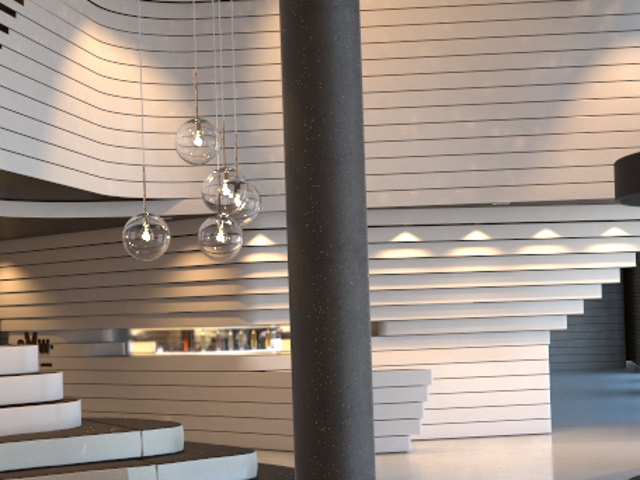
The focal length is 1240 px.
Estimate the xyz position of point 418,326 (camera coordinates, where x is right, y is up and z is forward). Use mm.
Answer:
(1160, -1037, 14981)

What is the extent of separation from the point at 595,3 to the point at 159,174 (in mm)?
5058

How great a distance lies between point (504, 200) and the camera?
1383 centimetres

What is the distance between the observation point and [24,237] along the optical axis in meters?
16.4

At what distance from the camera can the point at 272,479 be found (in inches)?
303

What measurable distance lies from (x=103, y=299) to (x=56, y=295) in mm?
911

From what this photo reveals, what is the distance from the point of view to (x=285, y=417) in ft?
46.1

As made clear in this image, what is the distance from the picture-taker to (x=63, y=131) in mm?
11778

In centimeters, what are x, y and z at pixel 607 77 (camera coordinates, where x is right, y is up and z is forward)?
(305, 173, 1397)

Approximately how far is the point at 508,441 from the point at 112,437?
8256 mm

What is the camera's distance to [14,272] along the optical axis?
1666cm

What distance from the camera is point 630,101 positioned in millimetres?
13977

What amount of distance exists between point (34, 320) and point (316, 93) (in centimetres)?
1161

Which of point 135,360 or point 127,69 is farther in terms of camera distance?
point 135,360

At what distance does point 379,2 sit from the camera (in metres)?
13.9

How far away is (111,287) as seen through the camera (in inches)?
611

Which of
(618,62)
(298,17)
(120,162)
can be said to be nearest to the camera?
(298,17)

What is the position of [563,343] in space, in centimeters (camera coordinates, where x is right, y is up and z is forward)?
(573, -248, 3035)

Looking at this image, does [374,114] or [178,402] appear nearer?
[374,114]

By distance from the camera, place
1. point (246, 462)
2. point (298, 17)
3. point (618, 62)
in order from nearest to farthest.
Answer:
point (298, 17) → point (246, 462) → point (618, 62)

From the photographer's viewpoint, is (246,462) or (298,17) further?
(246,462)

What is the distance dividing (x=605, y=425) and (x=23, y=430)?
10592 millimetres

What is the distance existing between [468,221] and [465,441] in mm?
2600
